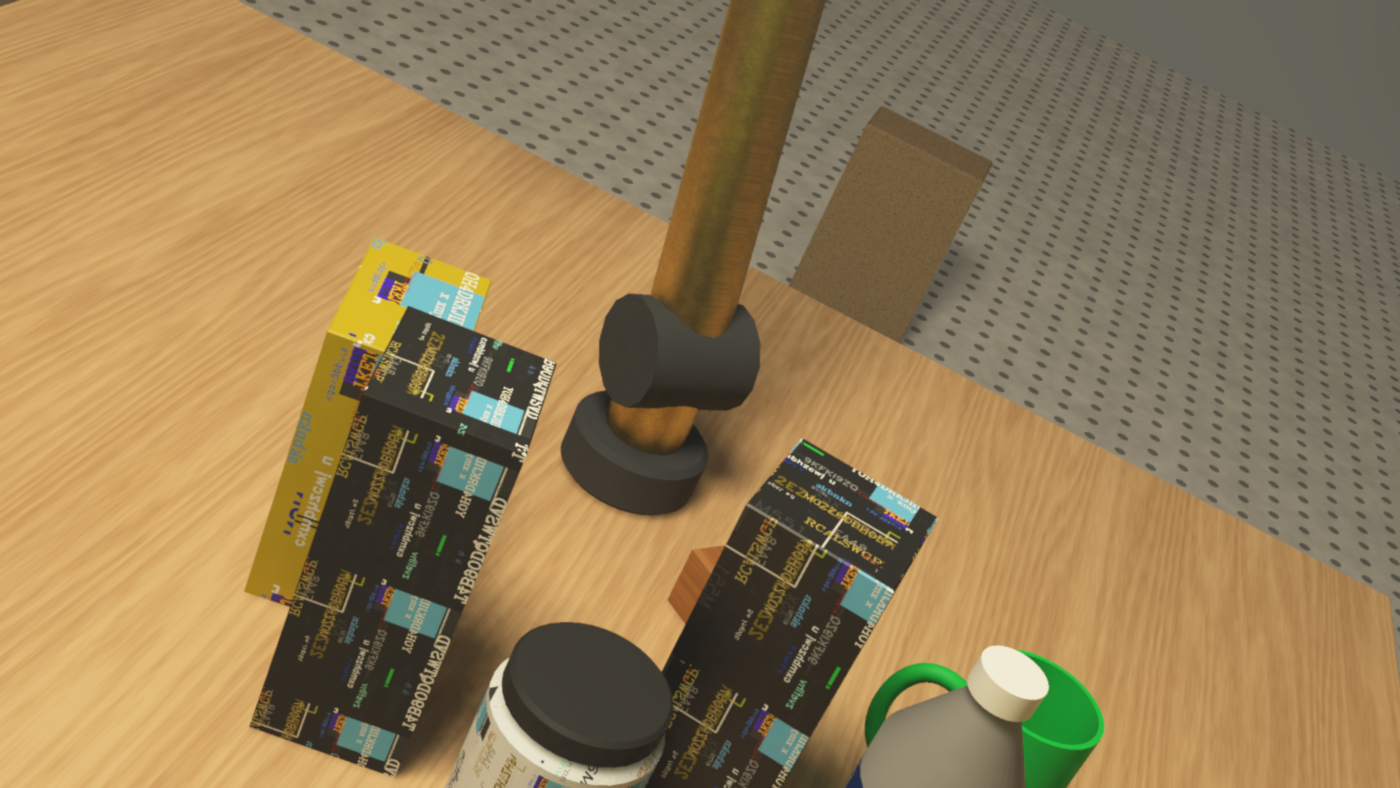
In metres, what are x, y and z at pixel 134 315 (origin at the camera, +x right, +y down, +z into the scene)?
(-0.328, -0.046, 0.974)

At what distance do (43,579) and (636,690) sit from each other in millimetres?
291

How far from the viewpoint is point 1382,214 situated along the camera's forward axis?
4.53 meters

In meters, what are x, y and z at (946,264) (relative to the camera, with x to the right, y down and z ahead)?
(0.458, -0.241, 3.123)

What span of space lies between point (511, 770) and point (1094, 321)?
8.631ft

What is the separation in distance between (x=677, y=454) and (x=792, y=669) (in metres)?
0.31

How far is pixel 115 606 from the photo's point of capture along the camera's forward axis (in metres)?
0.79

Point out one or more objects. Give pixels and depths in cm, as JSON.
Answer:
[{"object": "jar", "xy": [568, 714], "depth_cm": 68.2}]

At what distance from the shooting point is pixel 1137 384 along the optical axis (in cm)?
300.9

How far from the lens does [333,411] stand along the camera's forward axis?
0.77 metres

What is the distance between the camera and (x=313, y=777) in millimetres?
747

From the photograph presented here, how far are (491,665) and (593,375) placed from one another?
304mm

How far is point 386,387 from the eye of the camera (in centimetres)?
67.0

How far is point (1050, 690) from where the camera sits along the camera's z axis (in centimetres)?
84.9

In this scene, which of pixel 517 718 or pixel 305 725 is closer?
pixel 517 718

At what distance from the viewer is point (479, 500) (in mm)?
682

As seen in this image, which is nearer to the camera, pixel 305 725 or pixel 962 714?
pixel 962 714

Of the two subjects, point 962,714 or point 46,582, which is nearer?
point 962,714
